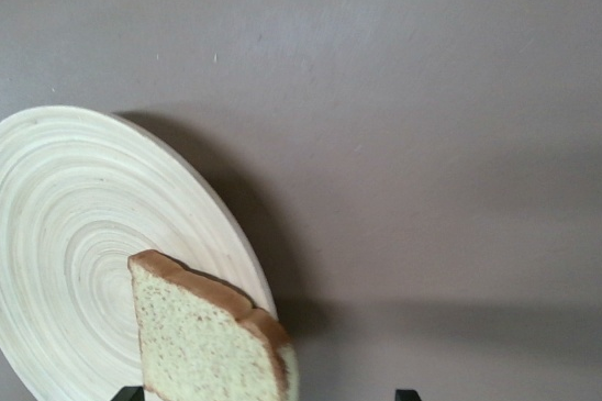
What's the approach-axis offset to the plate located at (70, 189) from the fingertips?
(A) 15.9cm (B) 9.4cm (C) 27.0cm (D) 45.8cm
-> A
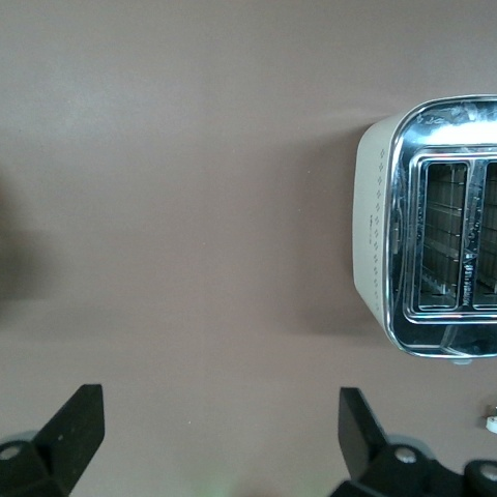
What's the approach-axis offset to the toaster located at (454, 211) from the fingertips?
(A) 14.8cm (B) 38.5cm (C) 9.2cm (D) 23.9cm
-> D
